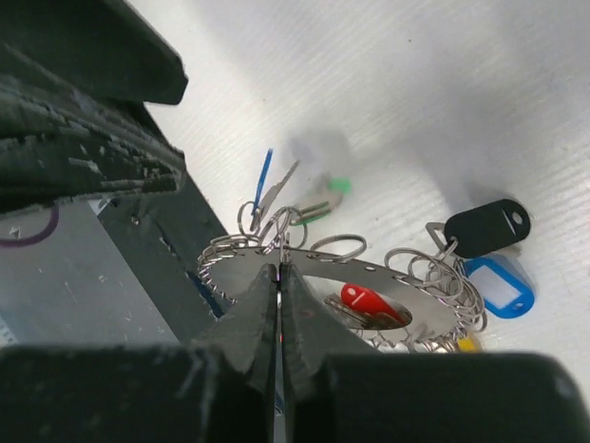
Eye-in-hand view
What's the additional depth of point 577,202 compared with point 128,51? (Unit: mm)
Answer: 78
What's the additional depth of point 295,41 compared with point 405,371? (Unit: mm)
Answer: 192
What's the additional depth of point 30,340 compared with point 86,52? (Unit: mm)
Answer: 424
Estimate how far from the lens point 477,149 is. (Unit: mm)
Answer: 202
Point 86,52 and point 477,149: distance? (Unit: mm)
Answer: 173
